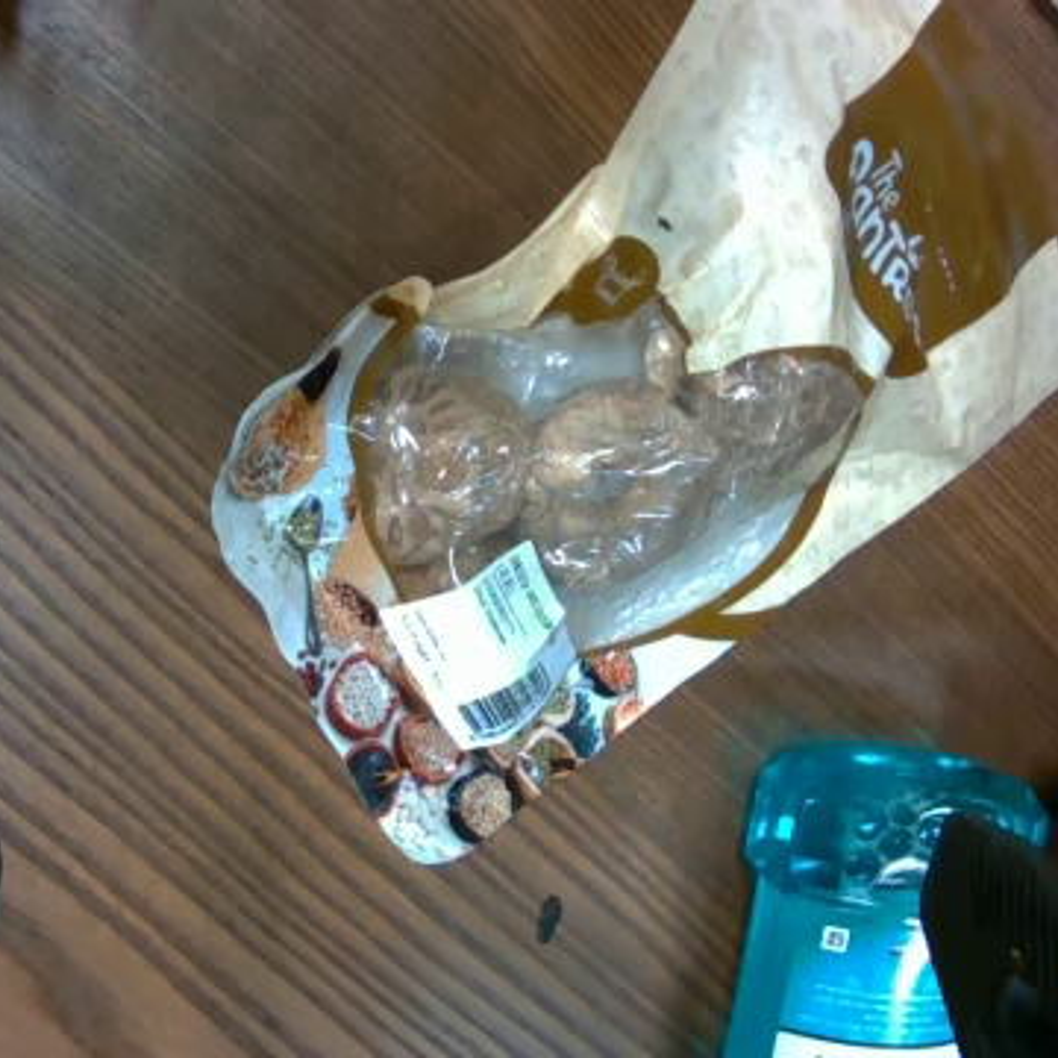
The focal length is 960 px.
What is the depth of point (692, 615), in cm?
25.2
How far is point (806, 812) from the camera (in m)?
0.247
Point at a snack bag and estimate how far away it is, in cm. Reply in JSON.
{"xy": [589, 442], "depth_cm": 20.9}
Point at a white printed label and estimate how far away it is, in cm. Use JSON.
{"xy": [480, 636], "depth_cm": 21.6}
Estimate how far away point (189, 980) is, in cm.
24.3
